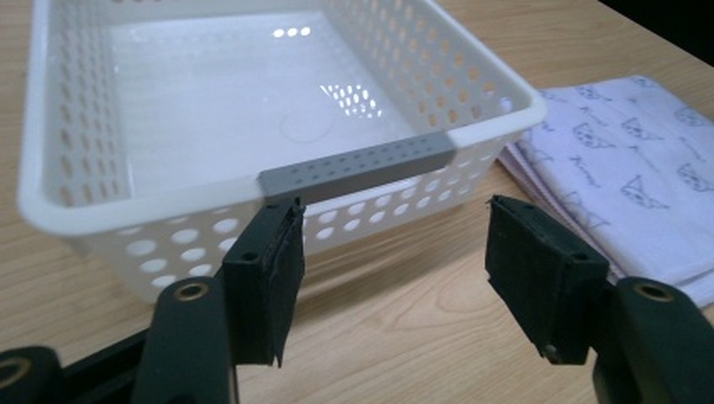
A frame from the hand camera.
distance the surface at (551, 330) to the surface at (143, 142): 24.4 centimeters
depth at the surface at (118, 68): 27.2 centimeters
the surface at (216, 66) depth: 28.9 centimeters
